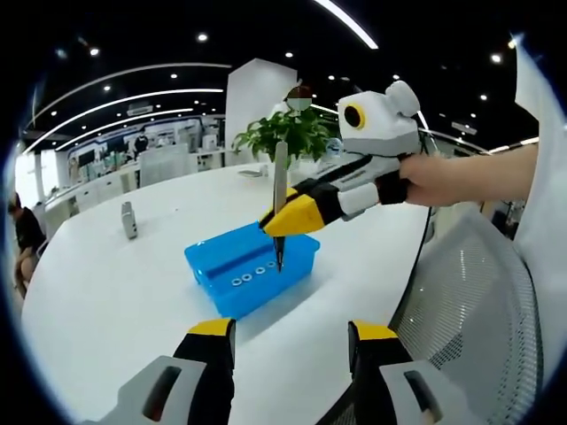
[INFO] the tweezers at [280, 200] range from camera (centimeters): 15.9
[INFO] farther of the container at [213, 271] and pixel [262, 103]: pixel [262, 103]
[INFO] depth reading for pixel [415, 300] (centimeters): 23.5
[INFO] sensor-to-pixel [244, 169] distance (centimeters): 104.2
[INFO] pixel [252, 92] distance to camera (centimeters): 215.5
